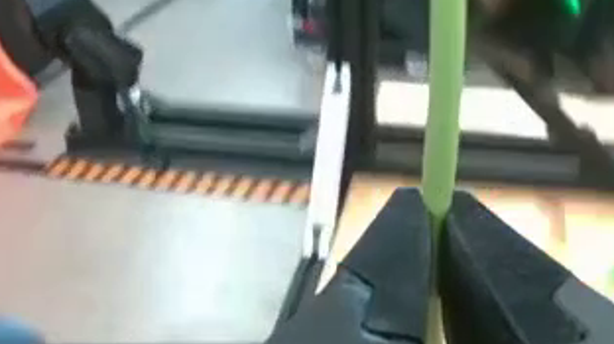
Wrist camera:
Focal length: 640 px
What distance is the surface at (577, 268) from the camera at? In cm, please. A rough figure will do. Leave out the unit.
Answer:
46
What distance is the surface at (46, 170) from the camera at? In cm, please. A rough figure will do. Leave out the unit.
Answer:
212
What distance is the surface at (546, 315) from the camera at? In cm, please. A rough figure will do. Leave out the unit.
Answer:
6
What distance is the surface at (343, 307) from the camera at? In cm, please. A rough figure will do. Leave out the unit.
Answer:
7
